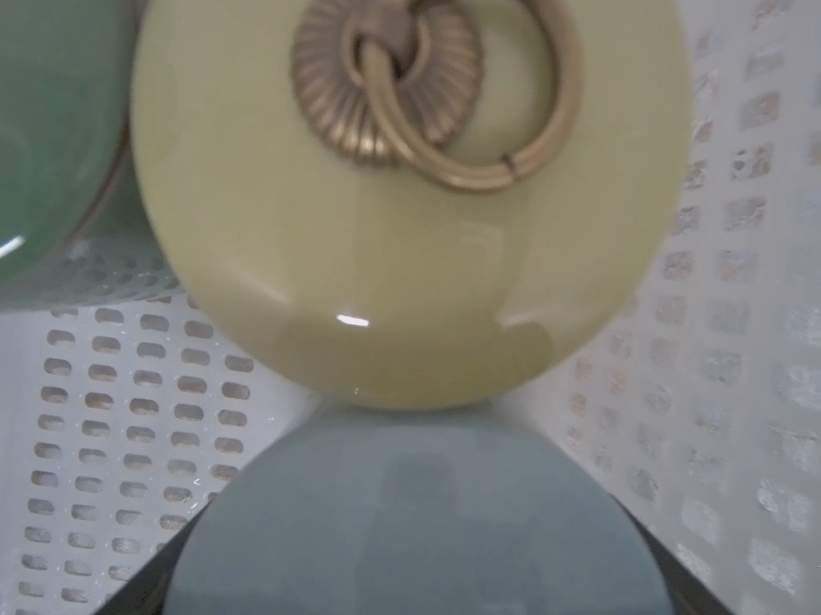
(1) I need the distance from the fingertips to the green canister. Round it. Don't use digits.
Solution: Nine centimetres.
